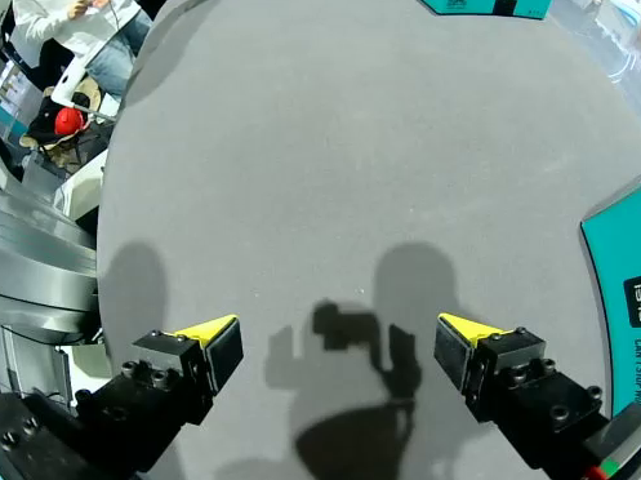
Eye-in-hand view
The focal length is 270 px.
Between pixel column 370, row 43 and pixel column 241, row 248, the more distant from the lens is pixel column 370, row 43.
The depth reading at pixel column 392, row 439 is 196 millimeters.
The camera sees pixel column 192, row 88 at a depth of 348 millimeters.
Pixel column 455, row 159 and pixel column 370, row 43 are 219 millimeters apart.
